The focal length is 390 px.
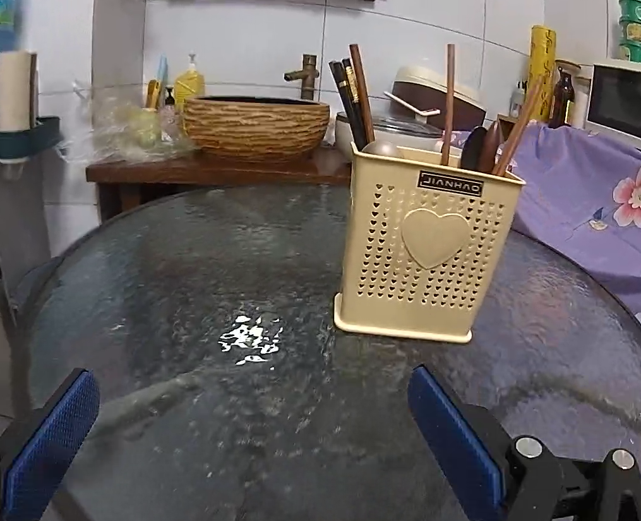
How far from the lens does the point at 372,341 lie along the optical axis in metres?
0.34

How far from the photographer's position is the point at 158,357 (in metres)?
0.28

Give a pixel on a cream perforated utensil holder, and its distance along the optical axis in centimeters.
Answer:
[422, 261], 30.9 centimeters

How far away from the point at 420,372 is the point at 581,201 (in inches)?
38.70

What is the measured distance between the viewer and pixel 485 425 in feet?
0.27

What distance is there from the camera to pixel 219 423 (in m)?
0.23

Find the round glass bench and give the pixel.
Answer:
(192, 287)

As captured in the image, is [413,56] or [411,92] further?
[413,56]

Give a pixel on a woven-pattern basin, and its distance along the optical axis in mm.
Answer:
(255, 125), 820 mm

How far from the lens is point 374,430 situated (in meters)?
0.24

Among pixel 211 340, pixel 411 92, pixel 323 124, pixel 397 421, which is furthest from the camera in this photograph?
pixel 411 92

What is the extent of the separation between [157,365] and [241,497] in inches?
5.10

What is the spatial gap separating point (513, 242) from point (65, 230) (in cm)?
106.1

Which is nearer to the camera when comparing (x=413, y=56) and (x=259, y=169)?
(x=259, y=169)

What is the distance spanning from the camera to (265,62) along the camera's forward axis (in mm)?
1139

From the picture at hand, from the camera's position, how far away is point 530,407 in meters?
0.27

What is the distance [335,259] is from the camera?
47.9 cm

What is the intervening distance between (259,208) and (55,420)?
563mm

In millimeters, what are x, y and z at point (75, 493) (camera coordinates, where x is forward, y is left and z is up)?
(157, 132, -135)

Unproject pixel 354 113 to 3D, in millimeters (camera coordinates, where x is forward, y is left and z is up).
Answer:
(313, -32, 124)
